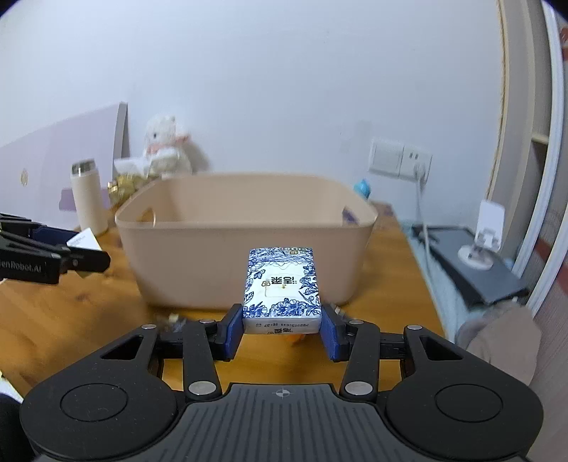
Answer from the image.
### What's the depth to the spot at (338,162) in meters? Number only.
0.683

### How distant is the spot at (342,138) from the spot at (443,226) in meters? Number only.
0.382

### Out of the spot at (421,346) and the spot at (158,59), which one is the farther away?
spot at (158,59)

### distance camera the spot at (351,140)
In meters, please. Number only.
0.648

